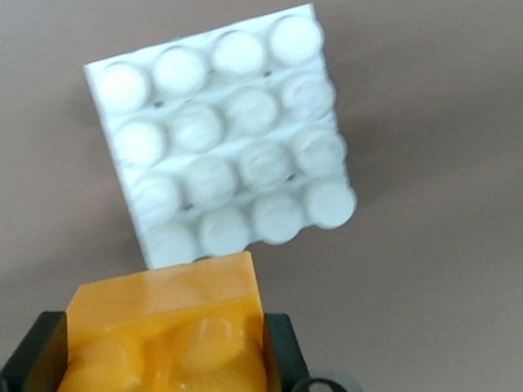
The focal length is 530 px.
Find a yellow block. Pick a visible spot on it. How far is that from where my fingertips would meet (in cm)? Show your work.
Where the fingertips would meet: pixel (164, 338), depth: about 16.4 cm
Yellow block: pixel (164, 340), depth: about 14.7 cm
Ahead = object depth - fingertip depth = 14.7 - 16.4 = -1.7 cm
Right of the fingertips: about 0.1 cm
Down from the fingertips: about -0.6 cm
Total distance = sqrt(ahead^2 + right^2 + down^2) = sqrt((-1.7)^2 + 0.1^2 + (-0.6)^2) = 1.8 cm
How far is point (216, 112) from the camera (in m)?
0.291
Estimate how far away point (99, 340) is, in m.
0.145
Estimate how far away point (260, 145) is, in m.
0.297
